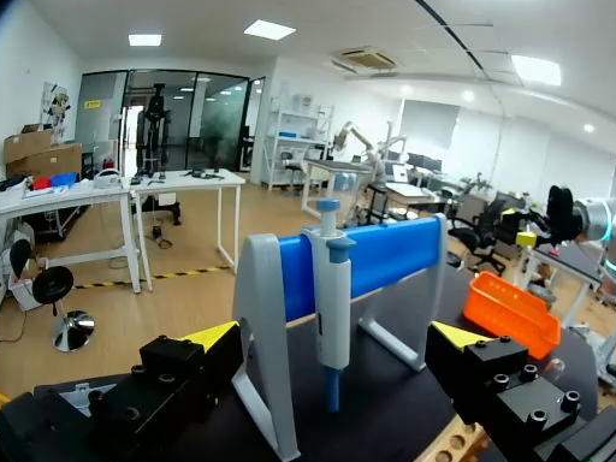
**Determine whether the surface at (255,254) or the surface at (254,445) is closer to the camera.**
surface at (255,254)

**4 metres: is the surface at (445,39) farther than that from the camera? Reply YES or NO.**
NO

**In terms of depth, which comes first from the camera: the surface at (389,182) or the surface at (234,58)?**
surface at (389,182)

**In the actual world, the surface at (254,445) is how far from the surface at (234,58) (metres)? Digits only.**
5.74

**the depth at the surface at (421,39) (metres)? Digits only.**
2.22

**I'd like to know the distance between the surface at (389,182) and the surface at (255,254). I need it in metres. Digits only.**
2.30

**Could you estimate how far the surface at (323,276) is from the camera (metres)? Digits only.**
0.19

**Measure the surface at (323,276) to the surface at (445,39), straight line. I need it in metres. Digits only.**
3.27

